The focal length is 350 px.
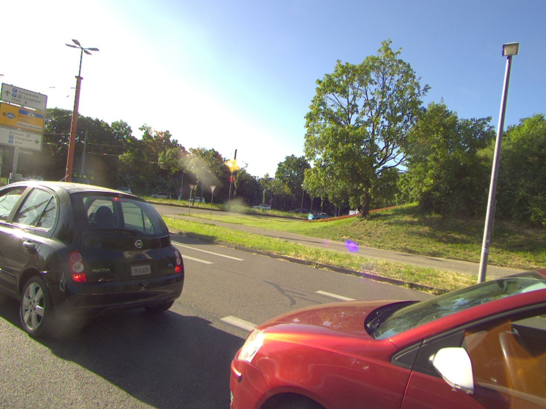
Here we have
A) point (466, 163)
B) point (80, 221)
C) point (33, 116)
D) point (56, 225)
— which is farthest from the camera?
point (33, 116)

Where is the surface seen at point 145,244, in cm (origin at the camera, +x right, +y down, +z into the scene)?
(-145, 44, 400)

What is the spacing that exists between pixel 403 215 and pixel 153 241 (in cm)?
2114

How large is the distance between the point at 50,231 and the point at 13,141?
21224 millimetres

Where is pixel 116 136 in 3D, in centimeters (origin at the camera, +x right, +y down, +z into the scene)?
(-3169, -1322, 7159)

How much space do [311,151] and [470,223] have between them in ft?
35.9

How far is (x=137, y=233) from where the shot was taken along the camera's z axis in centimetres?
397

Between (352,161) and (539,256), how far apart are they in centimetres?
1021

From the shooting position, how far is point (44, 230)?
4157mm

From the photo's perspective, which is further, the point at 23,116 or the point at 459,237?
the point at 23,116

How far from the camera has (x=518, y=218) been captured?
17638 millimetres

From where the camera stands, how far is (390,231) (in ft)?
67.1

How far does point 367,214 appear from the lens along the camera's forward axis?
24.3 m

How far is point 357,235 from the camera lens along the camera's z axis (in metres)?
20.7

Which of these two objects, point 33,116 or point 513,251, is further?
point 33,116

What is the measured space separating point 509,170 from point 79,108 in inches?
1261

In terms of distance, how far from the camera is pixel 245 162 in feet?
167

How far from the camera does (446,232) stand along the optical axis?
60.9 feet

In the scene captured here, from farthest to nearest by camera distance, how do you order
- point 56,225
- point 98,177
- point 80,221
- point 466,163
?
point 98,177 → point 466,163 → point 56,225 → point 80,221

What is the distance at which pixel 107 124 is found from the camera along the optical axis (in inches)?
2870

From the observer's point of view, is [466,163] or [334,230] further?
[334,230]

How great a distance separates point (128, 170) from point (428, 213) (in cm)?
6480

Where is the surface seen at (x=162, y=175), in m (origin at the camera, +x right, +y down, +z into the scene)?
(-24.32, -6.01, 77.47)
